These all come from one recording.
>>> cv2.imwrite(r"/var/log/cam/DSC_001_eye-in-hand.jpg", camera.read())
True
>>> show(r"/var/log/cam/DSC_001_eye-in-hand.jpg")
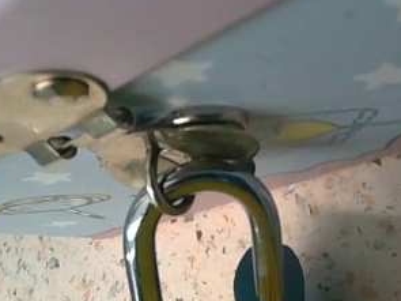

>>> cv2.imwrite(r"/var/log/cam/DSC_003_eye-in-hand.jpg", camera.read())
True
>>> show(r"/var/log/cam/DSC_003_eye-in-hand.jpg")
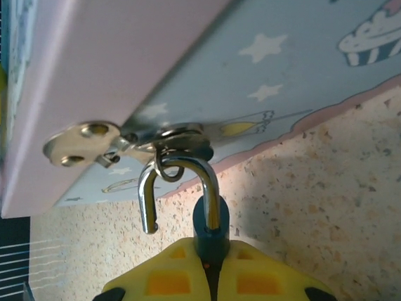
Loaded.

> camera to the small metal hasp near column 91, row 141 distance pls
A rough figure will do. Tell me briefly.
Around 0.06 meters.
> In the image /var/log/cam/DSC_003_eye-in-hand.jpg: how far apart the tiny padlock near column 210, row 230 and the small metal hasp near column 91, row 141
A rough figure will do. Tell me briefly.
Approximately 0.04 meters.
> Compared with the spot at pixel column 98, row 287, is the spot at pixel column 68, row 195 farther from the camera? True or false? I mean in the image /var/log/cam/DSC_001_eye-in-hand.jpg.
false
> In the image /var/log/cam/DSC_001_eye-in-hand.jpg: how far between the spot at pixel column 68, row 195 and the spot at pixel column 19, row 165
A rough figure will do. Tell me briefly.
Close to 0.02 meters.
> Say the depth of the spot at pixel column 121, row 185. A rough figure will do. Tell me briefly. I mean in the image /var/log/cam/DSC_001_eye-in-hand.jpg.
Estimated at 0.09 meters.
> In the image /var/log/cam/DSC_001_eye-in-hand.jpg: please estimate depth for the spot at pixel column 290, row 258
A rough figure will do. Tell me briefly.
The spot at pixel column 290, row 258 sits about 0.09 meters away.
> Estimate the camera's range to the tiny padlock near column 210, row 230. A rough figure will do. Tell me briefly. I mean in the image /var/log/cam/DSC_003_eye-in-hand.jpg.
It's 0.08 meters away.
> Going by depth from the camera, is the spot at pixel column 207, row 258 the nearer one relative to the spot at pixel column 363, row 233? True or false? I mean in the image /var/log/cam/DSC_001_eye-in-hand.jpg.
false
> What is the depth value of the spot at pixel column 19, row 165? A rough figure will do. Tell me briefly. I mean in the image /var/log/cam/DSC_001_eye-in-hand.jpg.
Around 0.08 meters.
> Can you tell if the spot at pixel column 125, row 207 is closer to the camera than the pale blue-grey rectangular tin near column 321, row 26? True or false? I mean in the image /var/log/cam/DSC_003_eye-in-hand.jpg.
false
